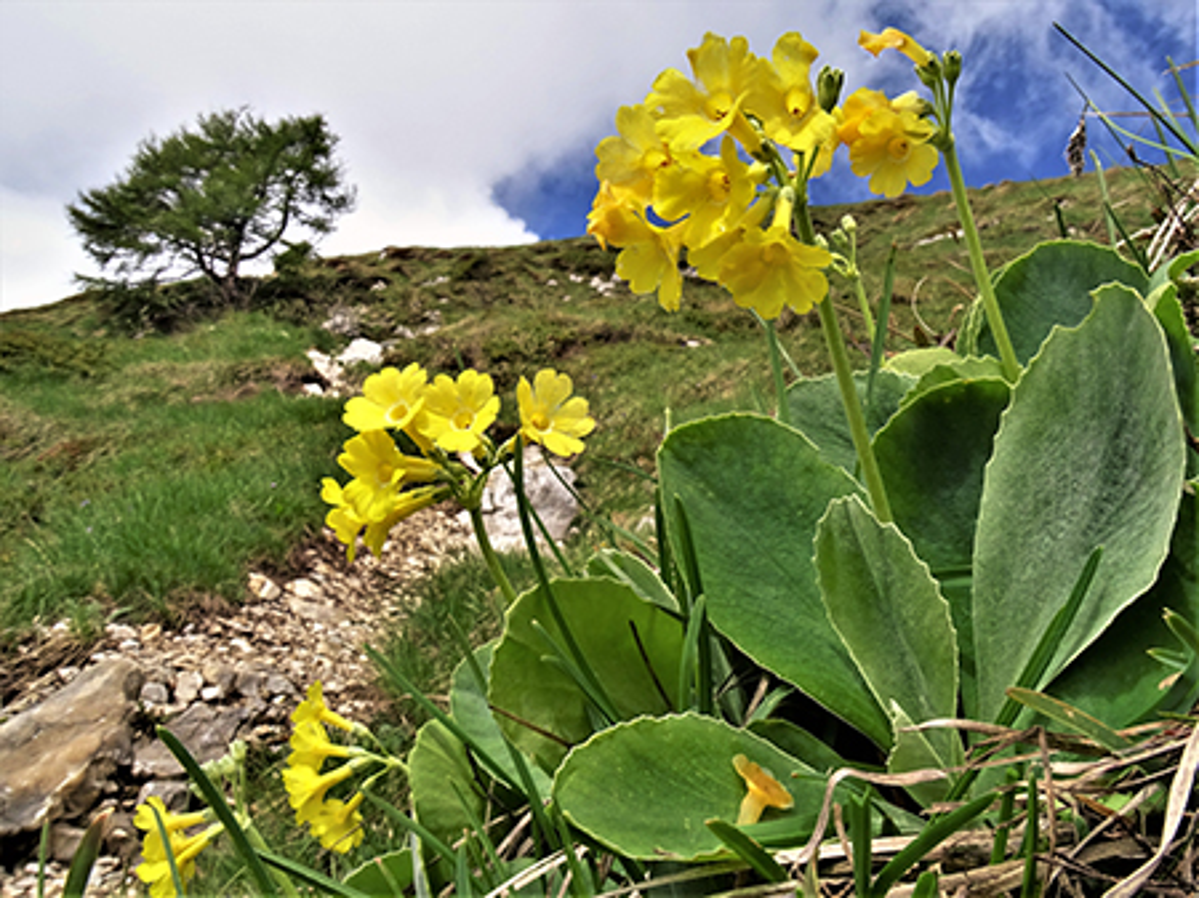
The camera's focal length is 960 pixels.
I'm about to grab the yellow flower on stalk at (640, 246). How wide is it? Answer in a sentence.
It measures about 1.8 cm.

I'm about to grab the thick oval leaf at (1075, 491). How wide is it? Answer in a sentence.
It measures about 3.9 cm.

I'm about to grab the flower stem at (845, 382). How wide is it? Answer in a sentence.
It measures about 0.3 cm.

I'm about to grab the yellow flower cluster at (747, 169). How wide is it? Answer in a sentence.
It measures about 7.1 cm.

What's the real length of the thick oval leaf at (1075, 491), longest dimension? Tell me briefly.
Somewhere around 9.1 cm.

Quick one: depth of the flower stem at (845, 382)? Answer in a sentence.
The flower stem at (845, 382) sits about 18.6 cm away.

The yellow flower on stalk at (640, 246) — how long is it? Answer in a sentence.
It measures roughly 2.8 cm.

